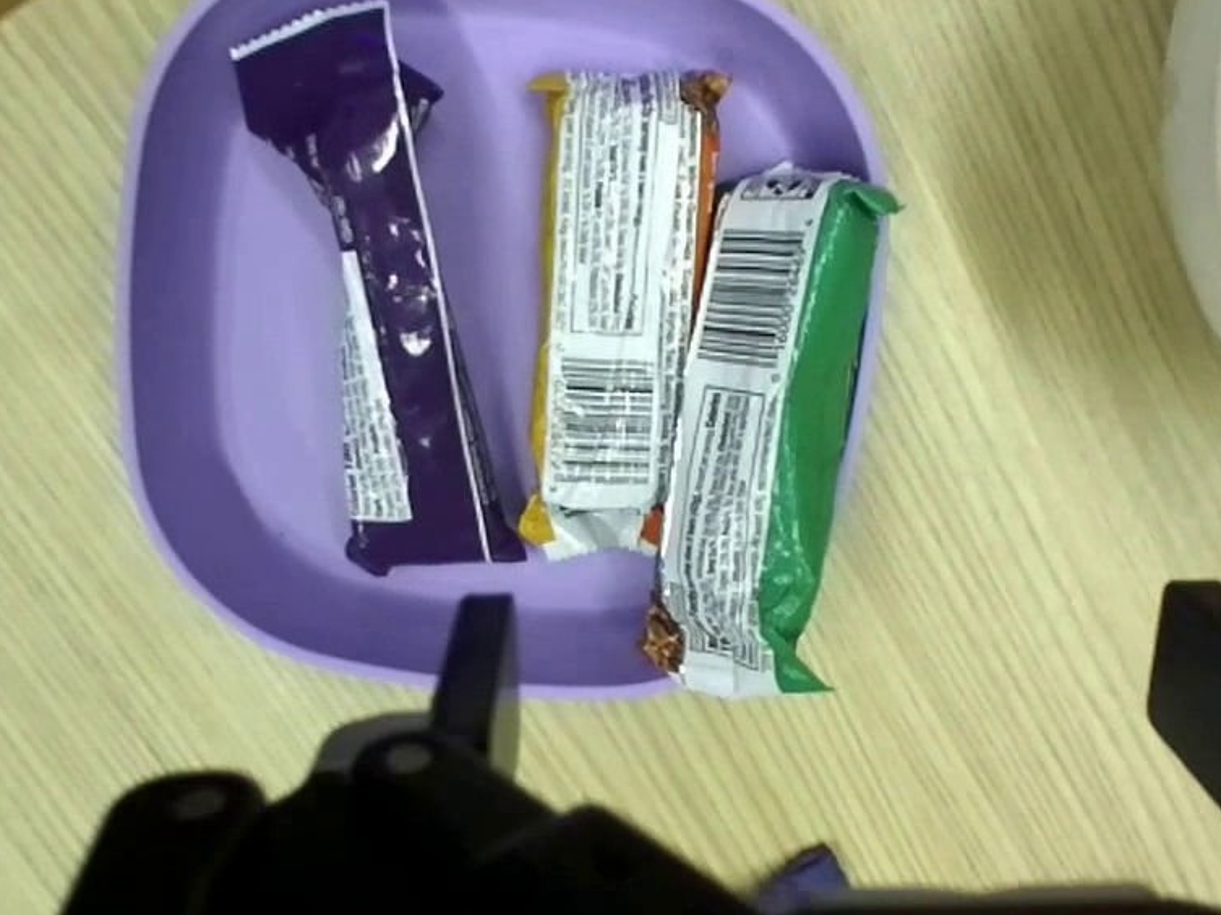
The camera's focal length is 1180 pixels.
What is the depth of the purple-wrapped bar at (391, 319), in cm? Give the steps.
Real size ≈ 13.8 cm
Opposite edges: (319, 10), (449, 563)
Apparent size = sqrt((449 - 319)^2 + (563 - 10)^2) = 568 px
Depth = focal length * real size / apparent size = 1180 * 13.8 / 568 = 28.7 cm
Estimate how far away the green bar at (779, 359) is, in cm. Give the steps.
Real size ≈ 13.0 cm
Opposite edges: (730, 696), (808, 168)
Apparent size = sqrt((808 - 730)^2 + (696 - 168)^2) = 534 px
Depth = focal length * real size / apparent size = 1180 * 13.0 / 534 = 28.7 cm
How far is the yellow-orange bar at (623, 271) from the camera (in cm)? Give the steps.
Real size ≈ 11.9 cm
Opposite edges: (616, 547), (628, 75)
Apparent size = sqrt((628 - 616)^2 + (547 - 75)^2) = 472 px
Depth = focal length * real size / apparent size = 1180 * 11.9 / 472 = 29.8 cm
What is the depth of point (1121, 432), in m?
0.33
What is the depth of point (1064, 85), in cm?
30.4
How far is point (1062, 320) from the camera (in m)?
0.32
